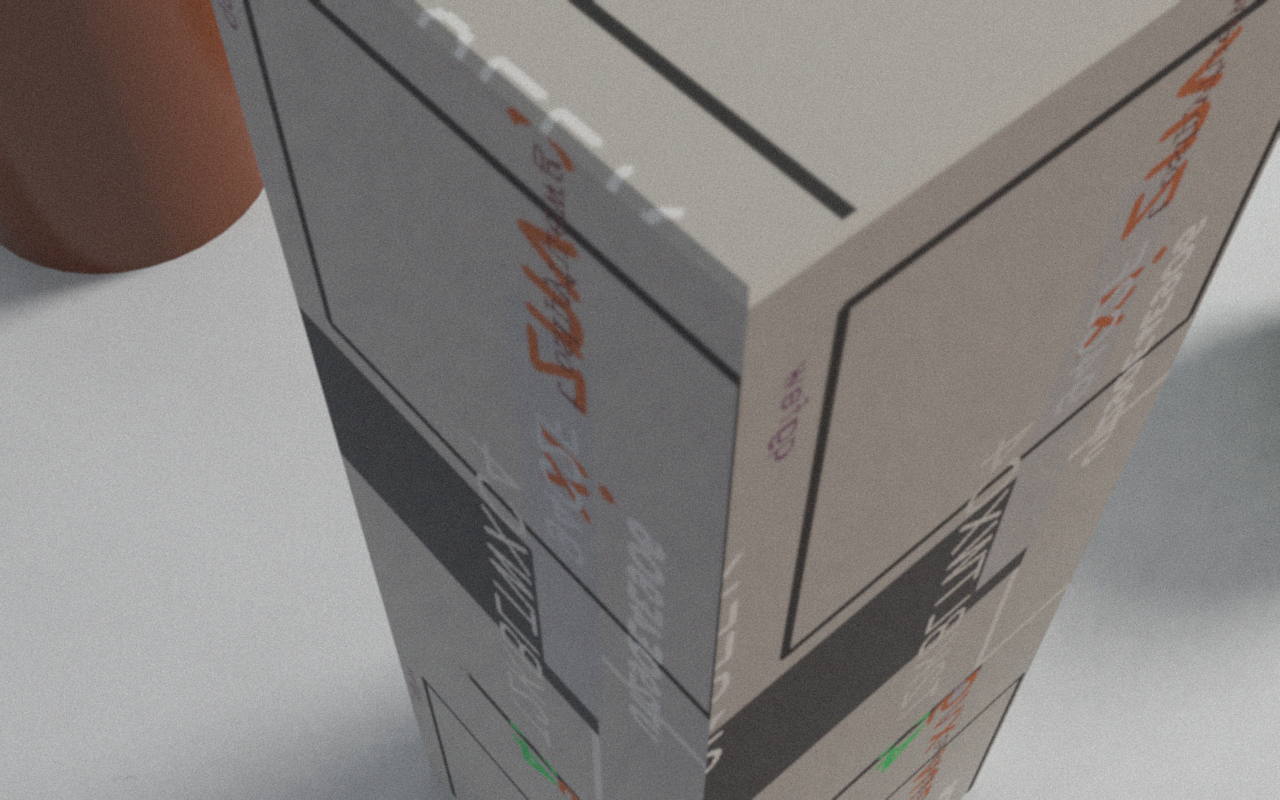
Prompt: The surface at (609,709) is less than 9 cm from camera, true?
[1] Yes
[2] No
Response: 2

Prompt: Let me know the depth of the surface at (585,615).
[1] 16 cm
[2] 28 cm
Response: 1

Prompt: I'd like the distance from the camera to the surface at (1168,126).
[1] 13 cm
[2] 2 cm
[3] 6 cm
[4] 3 cm
Response: 1

Prompt: Checking: how far is the surface at (82,136) from my camera right now?
[1] 22 cm
[2] 32 cm
[3] 15 cm
Response: 2

Prompt: How much extra depth does the surface at (451,754) have over the surface at (421,525)?
[1] 5 cm
[2] 11 cm
[3] 3 cm
[4] 7 cm
Response: 4

Prompt: Estimate the distance from the camera to the surface at (765,798).
[1] 18 cm
[2] 26 cm
Response: 1

Prompt: Distance, the surface at (421,525) to the surface at (609,709)?
[1] 1 cm
[2] 2 cm
[3] 4 cm
Response: 3

